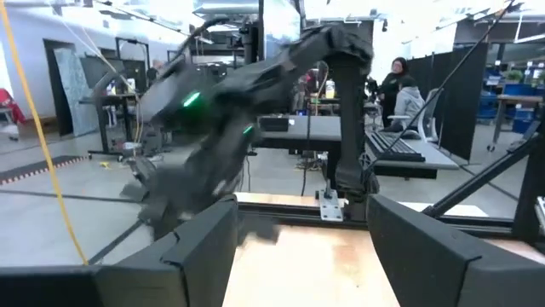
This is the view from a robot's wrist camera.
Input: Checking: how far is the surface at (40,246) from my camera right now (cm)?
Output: 201.1 centimetres
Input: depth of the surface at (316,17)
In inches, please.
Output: 202.4 inches
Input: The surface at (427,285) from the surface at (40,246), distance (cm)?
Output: 270.0 centimetres
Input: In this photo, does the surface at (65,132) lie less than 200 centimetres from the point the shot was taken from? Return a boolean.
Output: False
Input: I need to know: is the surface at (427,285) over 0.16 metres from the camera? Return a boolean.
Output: False
